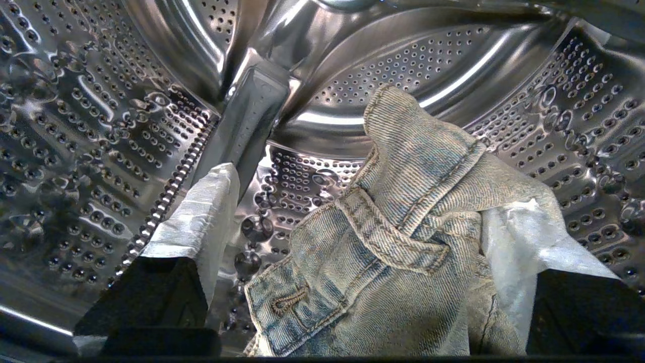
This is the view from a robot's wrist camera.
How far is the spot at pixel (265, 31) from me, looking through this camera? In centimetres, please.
Roughly 49.1 cm from the viewpoint.
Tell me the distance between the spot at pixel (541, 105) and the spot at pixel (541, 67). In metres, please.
They're about 0.062 m apart.
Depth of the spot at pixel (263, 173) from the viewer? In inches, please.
Approximately 18.6 in.
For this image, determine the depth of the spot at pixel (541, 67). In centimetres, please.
The depth is 40.8 cm.
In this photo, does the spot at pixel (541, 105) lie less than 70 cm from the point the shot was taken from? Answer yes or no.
yes
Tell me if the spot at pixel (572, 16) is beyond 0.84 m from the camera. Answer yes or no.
no
